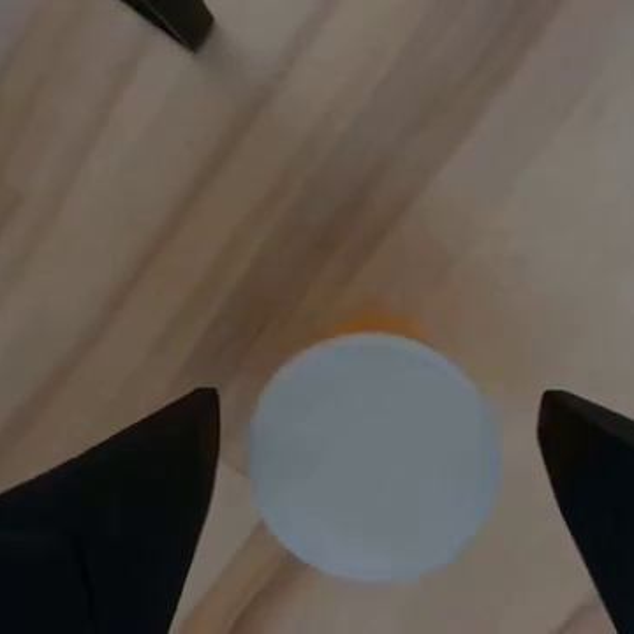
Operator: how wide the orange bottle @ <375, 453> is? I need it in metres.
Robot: 0.044m
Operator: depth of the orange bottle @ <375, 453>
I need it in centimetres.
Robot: 9.8cm
